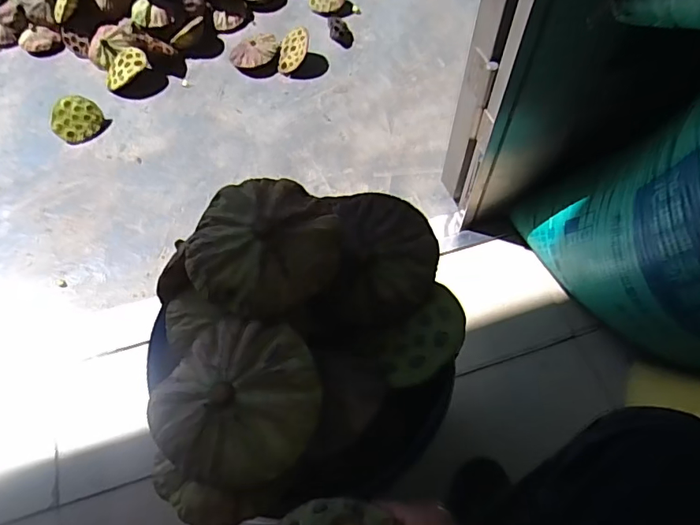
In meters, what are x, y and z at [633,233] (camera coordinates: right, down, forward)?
(0.340, -0.035, 0.582)

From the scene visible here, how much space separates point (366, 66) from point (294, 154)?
33.8 cm

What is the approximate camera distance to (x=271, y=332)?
1.224ft

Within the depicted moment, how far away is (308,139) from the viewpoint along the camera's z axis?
1.068m

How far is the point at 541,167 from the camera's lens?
811mm

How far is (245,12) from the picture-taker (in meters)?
1.297

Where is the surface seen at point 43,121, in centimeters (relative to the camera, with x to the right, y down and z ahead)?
(-69.7, -32.0, 110.4)

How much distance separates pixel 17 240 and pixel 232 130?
481 millimetres

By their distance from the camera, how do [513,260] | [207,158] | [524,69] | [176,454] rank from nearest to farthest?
1. [176,454]
2. [524,69]
3. [513,260]
4. [207,158]

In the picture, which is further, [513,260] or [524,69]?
[513,260]

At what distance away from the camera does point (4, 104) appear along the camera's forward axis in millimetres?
1136

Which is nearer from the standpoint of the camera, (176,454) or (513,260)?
(176,454)

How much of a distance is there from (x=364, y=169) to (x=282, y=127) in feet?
0.744

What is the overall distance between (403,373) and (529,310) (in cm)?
47.4

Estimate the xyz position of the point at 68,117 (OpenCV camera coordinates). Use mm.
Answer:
(-622, -319, 1071)

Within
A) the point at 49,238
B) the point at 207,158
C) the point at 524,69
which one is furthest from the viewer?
the point at 207,158

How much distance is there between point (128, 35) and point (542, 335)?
115.3 cm

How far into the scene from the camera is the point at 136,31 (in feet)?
3.938

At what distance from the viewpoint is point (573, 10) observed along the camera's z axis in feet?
1.786

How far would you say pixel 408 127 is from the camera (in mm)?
1086

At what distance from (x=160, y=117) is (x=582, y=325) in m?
0.983

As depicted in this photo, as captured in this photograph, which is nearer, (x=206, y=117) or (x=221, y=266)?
(x=221, y=266)

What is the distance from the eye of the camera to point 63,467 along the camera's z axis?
68.7 centimetres
